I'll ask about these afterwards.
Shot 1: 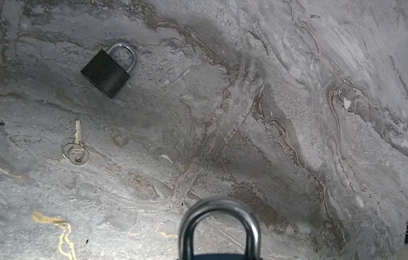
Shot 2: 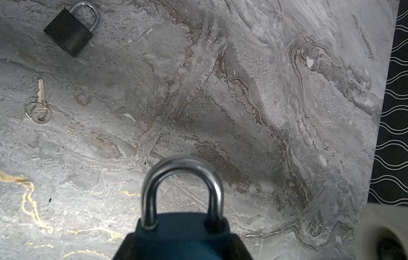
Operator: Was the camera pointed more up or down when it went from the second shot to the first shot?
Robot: up
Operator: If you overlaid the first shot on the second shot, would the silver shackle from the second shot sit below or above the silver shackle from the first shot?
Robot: above
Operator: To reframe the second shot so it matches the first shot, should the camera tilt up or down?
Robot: up
